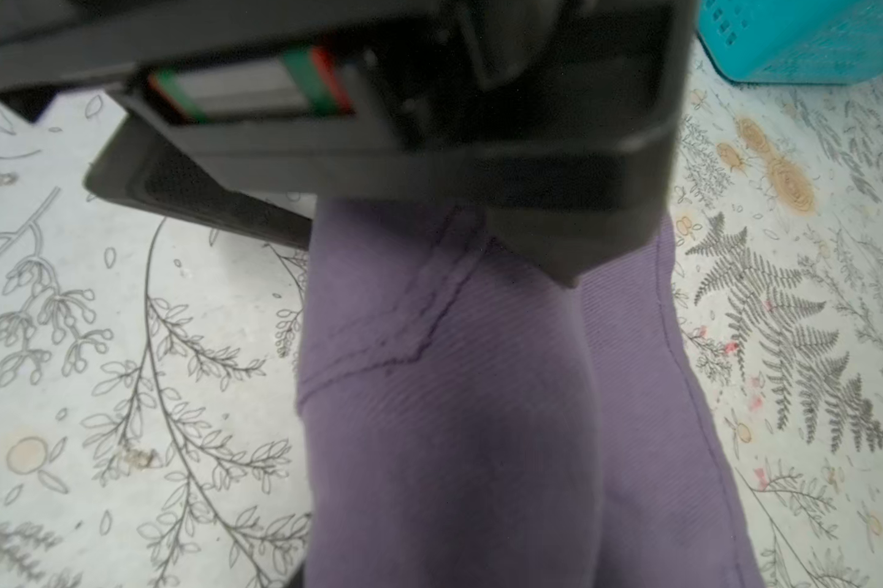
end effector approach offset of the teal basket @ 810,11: 23 centimetres
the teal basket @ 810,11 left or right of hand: Right
